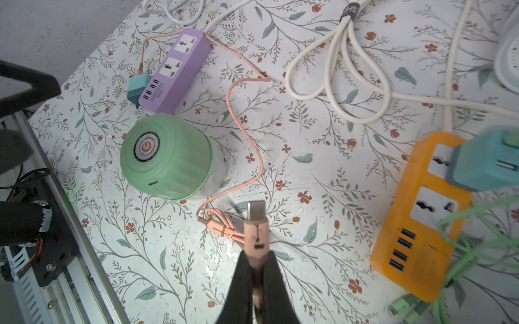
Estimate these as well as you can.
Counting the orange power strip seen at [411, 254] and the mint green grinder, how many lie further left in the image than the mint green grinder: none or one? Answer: None.
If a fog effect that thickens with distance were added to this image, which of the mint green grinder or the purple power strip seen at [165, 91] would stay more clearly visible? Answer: The mint green grinder.
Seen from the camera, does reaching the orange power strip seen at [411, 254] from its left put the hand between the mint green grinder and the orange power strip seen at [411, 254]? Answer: Yes.
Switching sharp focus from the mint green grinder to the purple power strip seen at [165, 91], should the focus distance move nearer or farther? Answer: Farther.
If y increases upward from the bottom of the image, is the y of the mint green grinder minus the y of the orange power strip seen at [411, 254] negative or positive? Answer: Positive.
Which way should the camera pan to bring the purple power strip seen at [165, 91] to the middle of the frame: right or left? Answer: Left.
